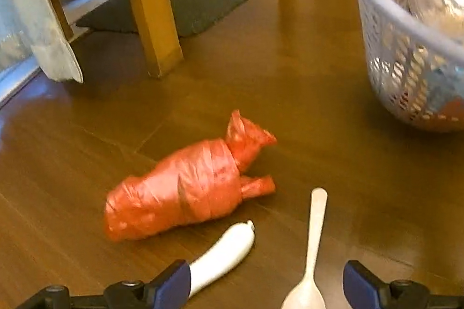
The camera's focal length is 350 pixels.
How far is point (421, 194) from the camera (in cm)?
31.9
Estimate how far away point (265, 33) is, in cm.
53.6
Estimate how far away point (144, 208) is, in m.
0.276
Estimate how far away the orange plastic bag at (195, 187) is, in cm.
30.6
